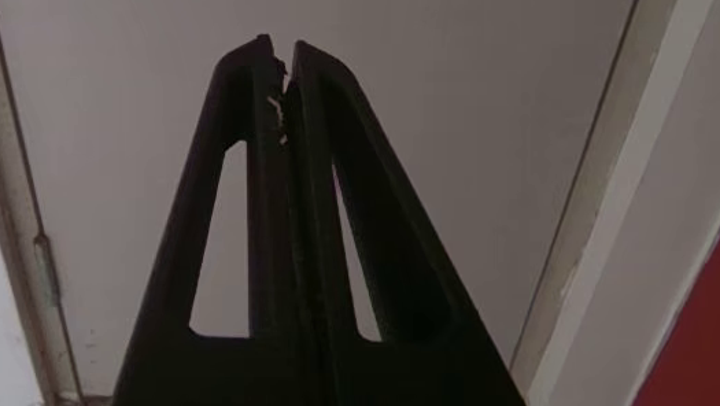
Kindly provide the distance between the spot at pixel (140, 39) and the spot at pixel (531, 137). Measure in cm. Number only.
34.5
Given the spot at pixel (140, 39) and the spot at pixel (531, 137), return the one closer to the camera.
spot at pixel (140, 39)
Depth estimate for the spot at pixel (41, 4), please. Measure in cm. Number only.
63.9
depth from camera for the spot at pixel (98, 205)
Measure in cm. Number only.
80.3
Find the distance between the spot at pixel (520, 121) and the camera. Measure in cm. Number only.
78.0
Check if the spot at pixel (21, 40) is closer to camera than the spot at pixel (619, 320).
Yes.
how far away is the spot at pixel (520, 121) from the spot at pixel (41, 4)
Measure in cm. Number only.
40.7
